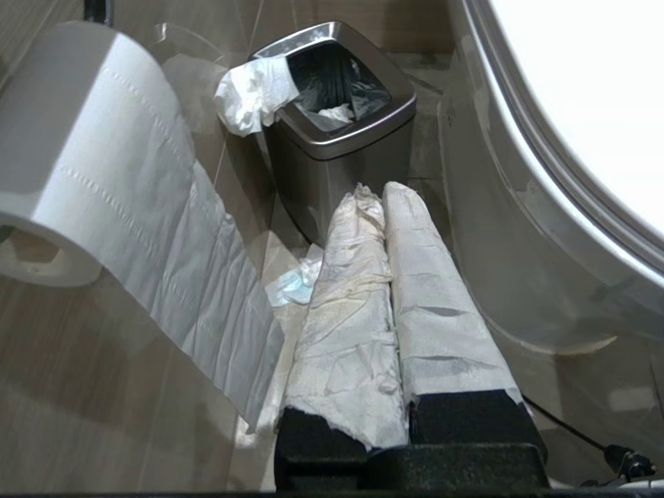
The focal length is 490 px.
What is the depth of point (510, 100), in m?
0.44
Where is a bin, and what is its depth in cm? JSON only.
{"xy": [333, 154], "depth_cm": 61.9}
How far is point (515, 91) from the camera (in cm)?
43.6
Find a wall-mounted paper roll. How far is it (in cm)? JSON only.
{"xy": [78, 171], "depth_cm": 16.9}
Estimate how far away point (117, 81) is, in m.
0.19
